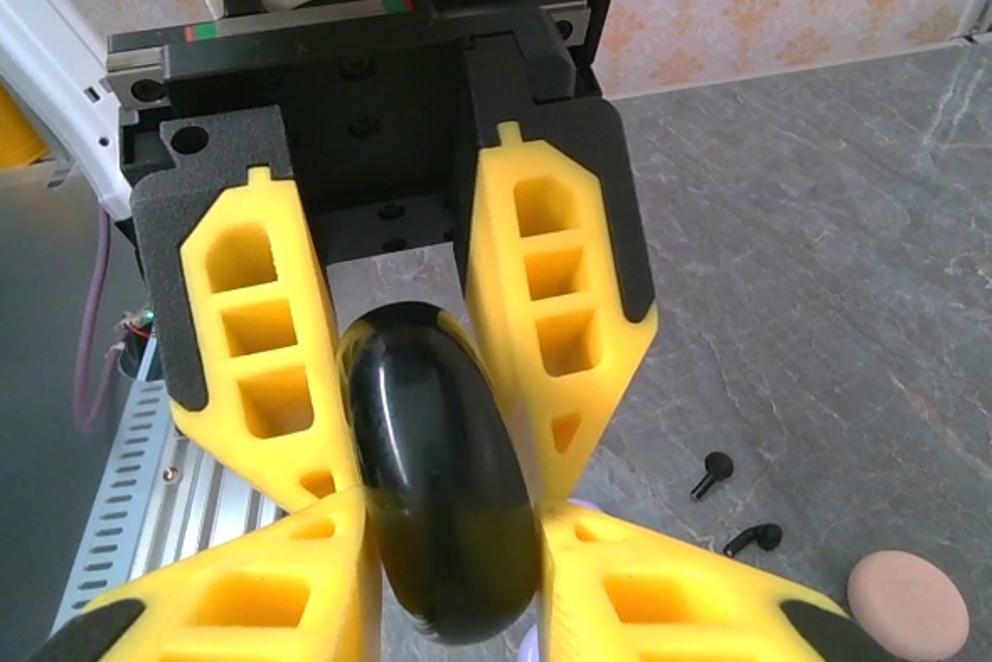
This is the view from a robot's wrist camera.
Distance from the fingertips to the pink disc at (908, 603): 12.9 inches.
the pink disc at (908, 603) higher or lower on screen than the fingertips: Lower.
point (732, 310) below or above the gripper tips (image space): Above.
